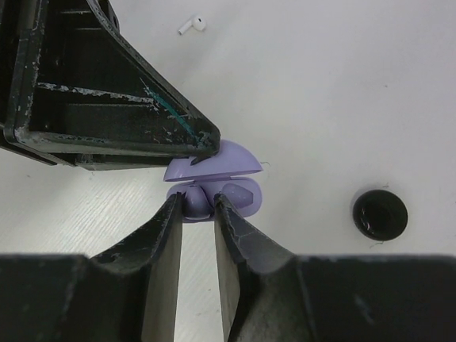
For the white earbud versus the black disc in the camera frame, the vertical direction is up.
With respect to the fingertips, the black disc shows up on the right side of the frame.
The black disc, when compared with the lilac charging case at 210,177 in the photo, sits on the right.
